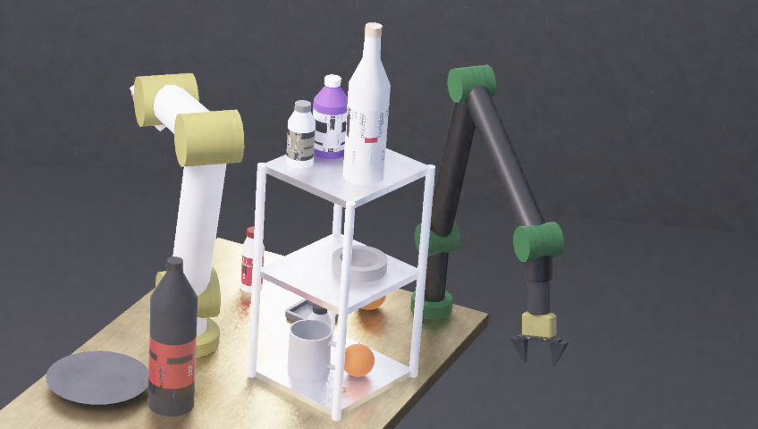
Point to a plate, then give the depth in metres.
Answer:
(97, 377), 4.213 metres

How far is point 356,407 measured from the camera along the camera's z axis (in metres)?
4.186

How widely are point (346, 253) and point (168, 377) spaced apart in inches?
16.55

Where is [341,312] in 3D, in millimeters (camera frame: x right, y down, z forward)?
(-69, 182, 4033)

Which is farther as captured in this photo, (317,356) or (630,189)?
(630,189)

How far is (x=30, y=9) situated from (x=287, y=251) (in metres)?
1.148

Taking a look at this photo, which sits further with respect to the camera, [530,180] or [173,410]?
[530,180]

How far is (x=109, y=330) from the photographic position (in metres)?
4.389

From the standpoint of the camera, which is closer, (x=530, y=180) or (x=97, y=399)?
(x=97, y=399)

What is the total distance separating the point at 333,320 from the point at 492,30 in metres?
2.612

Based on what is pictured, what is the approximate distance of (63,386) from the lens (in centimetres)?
416.8

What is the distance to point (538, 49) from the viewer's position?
22.540 feet

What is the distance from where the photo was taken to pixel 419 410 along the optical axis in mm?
5970

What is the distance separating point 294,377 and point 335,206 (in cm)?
34.8

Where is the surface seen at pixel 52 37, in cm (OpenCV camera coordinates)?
(-105.1, -56.8, 698.9)

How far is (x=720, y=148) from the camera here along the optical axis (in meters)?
6.969

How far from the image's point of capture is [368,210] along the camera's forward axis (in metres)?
7.061

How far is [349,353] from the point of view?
423.5 centimetres
